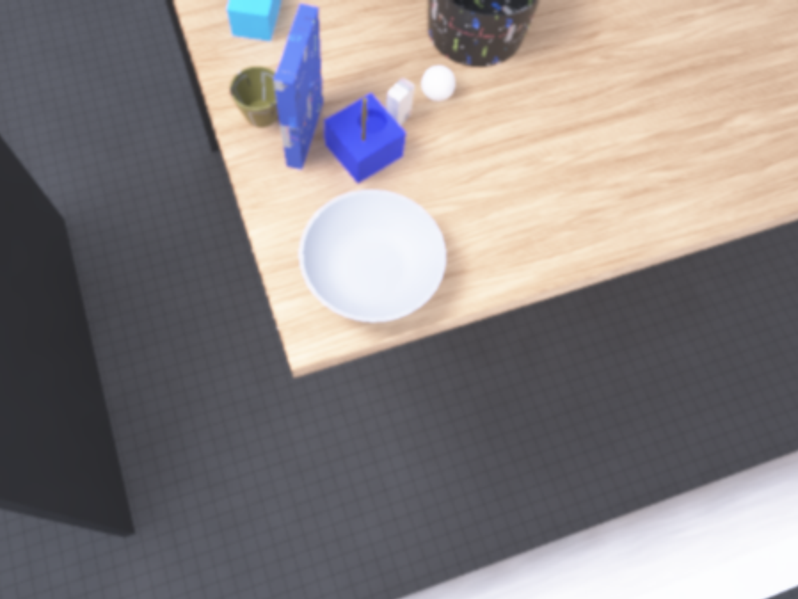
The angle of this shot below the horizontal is 67 deg.
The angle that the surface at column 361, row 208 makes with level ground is 51 deg.
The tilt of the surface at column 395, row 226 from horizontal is 40 deg.
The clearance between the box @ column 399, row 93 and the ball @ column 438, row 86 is 1.1 inches.
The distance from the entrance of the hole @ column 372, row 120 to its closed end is 0.5 inches.
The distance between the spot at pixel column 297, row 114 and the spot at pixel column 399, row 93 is 5.3 inches.
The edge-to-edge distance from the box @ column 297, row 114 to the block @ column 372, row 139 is 0.7 inches.
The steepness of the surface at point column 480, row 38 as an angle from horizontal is 87 deg.
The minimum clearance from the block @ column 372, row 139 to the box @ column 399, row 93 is 0.4 inches.
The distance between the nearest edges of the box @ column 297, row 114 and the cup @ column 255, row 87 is 0.7 inches.
